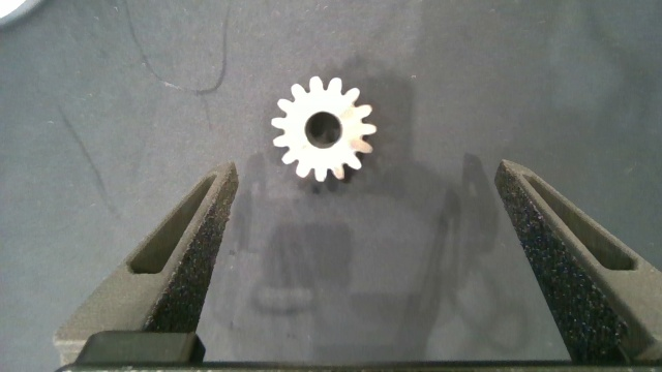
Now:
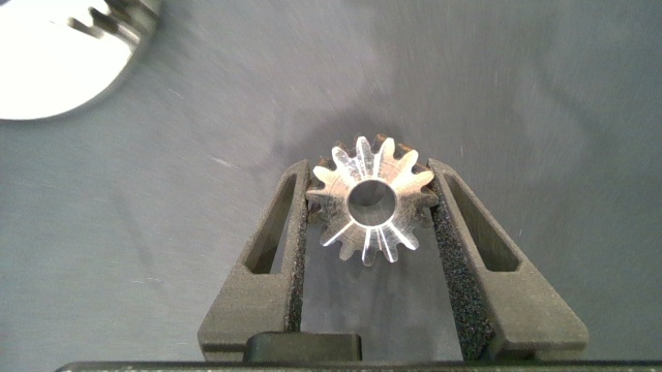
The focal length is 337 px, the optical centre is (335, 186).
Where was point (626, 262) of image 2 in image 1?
[572, 197]
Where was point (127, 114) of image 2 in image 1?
[64, 27]
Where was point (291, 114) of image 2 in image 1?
[239, 32]
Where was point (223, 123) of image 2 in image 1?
[169, 41]
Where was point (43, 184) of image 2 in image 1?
out of view
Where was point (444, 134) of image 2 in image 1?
[399, 59]
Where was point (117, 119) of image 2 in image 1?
[53, 33]
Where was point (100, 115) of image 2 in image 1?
[34, 27]
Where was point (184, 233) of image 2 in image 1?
[137, 157]
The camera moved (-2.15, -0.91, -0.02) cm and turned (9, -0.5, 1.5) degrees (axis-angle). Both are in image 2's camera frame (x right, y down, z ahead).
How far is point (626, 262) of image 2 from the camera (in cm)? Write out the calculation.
Match in image 1: (572, 197)
Lens distortion: small
Without the rotation = (572, 197) rotated by (-9, 0.5, -1.5) degrees = (581, 244)
Shift in x = 581 − 626 = -45 px
Pixels from centre = 581 − 335 = 246 px
Depth = (focal length × move right − pixels from centre × move ahead) / shift = (337 × (-2.15) − 246 × (-0.02)) / (-45) = (-724.55 − (-4.92)) / (-45) = -719.63 / (-45) = 16.0 cm
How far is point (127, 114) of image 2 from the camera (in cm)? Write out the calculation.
Match in image 1: (64, 27)
Lens distortion: small
Without the rotation = (64, 27) rotated by (-9, 0.5, -1.5) degrees = (81, 95)
Shift in x = 81 − 127 = -46 px
Pixels from centre = 81 − 335 = -254 px
Depth = (focal length × move right − pixels from centre × move ahead) / shift = (337 × (-2.15) − (-254) × (-0.02)) / (-46) = (-724.55 − 5.08) / (-46) = -729.63 / (-46) = 15.9 cm
